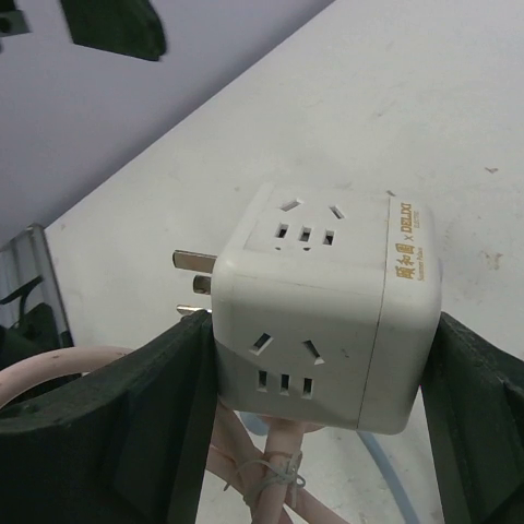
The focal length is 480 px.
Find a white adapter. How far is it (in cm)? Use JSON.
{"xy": [323, 286], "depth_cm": 11.1}
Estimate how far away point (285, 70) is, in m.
0.671
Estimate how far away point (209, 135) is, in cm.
64.8
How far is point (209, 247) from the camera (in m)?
0.512
